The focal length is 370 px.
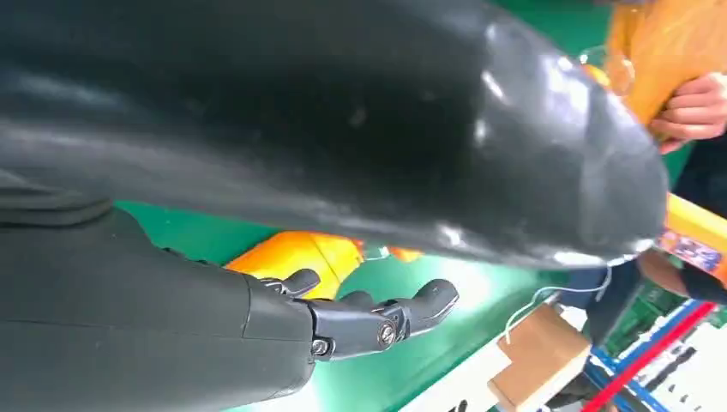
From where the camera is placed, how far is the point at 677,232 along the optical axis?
0.528 m

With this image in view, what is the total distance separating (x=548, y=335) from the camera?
0.797 metres

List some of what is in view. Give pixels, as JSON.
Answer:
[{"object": "orange bottle", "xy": [301, 257]}]

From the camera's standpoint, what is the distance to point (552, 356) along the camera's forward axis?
0.773 meters

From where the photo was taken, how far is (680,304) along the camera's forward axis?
231.3 centimetres

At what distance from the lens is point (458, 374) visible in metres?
0.767
